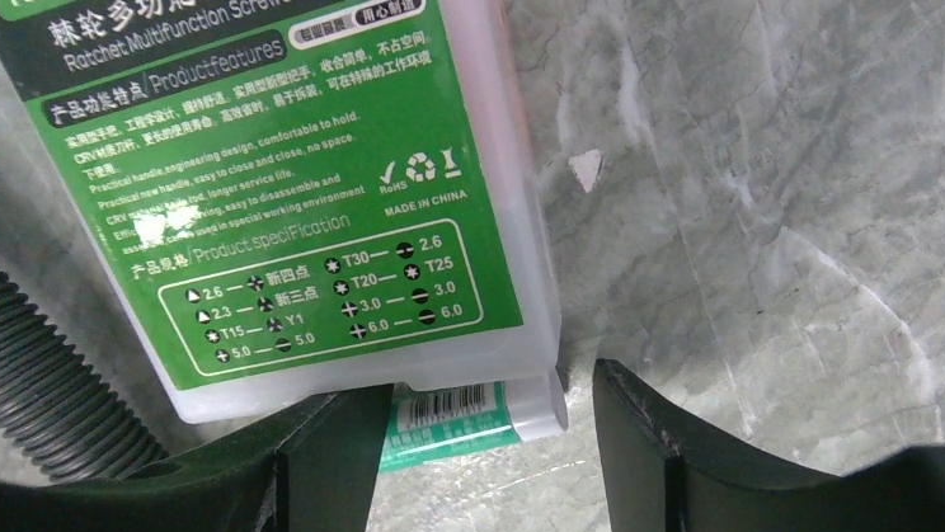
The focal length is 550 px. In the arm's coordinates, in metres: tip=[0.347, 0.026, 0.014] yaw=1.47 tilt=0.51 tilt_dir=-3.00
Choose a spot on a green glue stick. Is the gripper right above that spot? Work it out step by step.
Green glue stick: pixel (457, 422)
Going straight down, the gripper lands at: (493, 371)
Error right in the picture ≈ -0.007 m
Error up in the picture ≈ -0.008 m
Picture right, in the arm's axes = (cos(yaw), sin(yaw)) = (cos(1.47), sin(1.47)) = (0.101, 0.995)
Picture up, in the arm's axes = (-sin(yaw), cos(yaw)) = (-0.995, 0.101)
Move = error right × picture right + error up × picture up = -0.007 × (0.101, 0.995) + (-0.008) × (-0.995, 0.101) = (0.007, -0.008) m
Target = tip + move = (0.347, 0.026) + (0.007, -0.008) = (0.354, 0.018) m
Length of the move = √(0.007² + (-0.008)²) = 0.011 m
Lined up (within 0.02 m)? 0.011 < 0.02, so yes
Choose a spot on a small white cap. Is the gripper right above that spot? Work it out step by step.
Small white cap: pixel (536, 403)
Going straight down, the gripper lands at: (493, 371)
Error right in the picture ≈ 0.013 m
Error up in the picture ≈ -0.003 m
Picture right, in the arm's axes = (cos(yaw), sin(yaw)) = (cos(1.47), sin(1.47)) = (0.101, 0.995)
Picture up, in the arm's axes = (-sin(yaw), cos(yaw)) = (-0.995, 0.101)
Move = error right × picture right + error up × picture up = 0.013 × (0.101, 0.995) + (-0.003) × (-0.995, 0.101) = (0.004, 0.013) m
Target = tip + move = (0.347, 0.026) + (0.004, 0.013) = (0.351, 0.039) m
Length of the move = √(0.004² + 0.013²) = 0.014 m
Lined up (within 0.02 m)? 0.014 < 0.02, so yes
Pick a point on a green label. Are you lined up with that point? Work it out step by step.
Green label: pixel (267, 158)
Going straight down, the gripper lands at: (493, 371)
Error right in the picture ≈ -0.031 m
Error up in the picture ≈ 0.060 m
Picture right, in the arm's axes = (cos(yaw), sin(yaw)) = (cos(1.47), sin(1.47)) = (0.101, 0.995)
Picture up, in the arm's axes = (-sin(yaw), cos(yaw)) = (-0.995, 0.101)
Move = error right × picture right + error up × picture up = -0.031 × (0.101, 0.995) + 0.060 × (-0.995, 0.101) = (-0.063, -0.025) m
Target = tip + move = (0.347, 0.026) + (-0.063, -0.025) = (0.284, 0.001) m
Length of the move = √((-0.063)² + (-0.025)²) = 0.068 m
Lined up (within 0.02 m)? 0.068 ≥ 0.02, so no
